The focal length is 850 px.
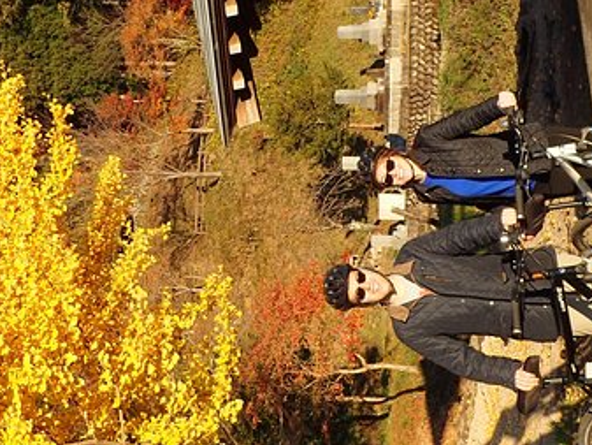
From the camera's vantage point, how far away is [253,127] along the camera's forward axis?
1046 inches

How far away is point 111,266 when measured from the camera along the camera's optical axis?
1373 cm

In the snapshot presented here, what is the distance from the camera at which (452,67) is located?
63.4 ft

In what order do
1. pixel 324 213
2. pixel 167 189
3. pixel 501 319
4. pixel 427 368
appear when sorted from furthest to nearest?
pixel 167 189 > pixel 324 213 > pixel 427 368 > pixel 501 319

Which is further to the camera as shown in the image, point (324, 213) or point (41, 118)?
point (41, 118)

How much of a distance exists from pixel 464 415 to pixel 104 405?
8772 millimetres

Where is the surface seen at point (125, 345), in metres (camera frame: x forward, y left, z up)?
(10.42, 2.11, -1.52)

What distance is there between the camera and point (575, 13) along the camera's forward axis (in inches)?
503

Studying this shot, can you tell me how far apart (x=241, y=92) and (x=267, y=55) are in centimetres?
1784

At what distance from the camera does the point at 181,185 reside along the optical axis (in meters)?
27.9

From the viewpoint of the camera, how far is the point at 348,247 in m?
22.2

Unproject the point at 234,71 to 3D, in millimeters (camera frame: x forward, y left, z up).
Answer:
(9974, 734, 1804)

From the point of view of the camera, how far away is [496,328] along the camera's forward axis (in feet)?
24.8

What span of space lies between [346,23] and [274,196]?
5603mm

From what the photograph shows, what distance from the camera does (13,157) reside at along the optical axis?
524 inches

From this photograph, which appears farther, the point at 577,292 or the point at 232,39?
the point at 232,39

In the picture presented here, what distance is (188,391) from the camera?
10681 mm

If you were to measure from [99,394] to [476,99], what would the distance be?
11.3 meters

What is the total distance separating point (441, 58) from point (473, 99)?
2037mm

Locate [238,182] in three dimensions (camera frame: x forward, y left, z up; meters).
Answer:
(26.60, 1.84, 1.28)

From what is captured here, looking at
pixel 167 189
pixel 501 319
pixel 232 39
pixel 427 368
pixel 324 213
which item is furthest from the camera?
pixel 167 189

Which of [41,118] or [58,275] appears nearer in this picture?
[58,275]

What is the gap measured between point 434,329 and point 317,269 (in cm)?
1435
